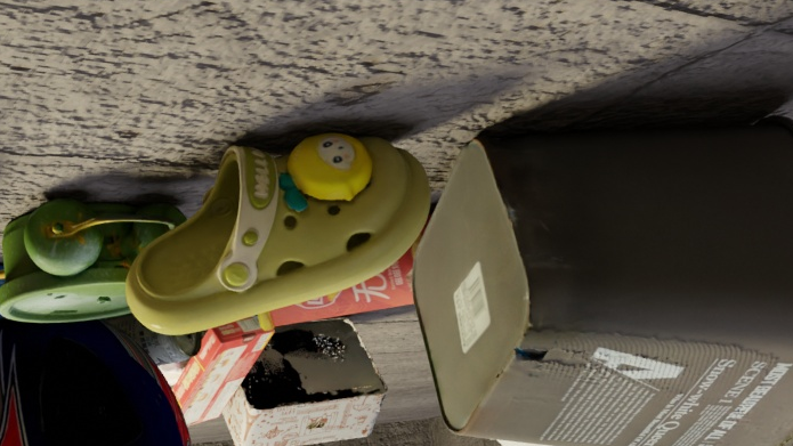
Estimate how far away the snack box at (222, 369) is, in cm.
110.4
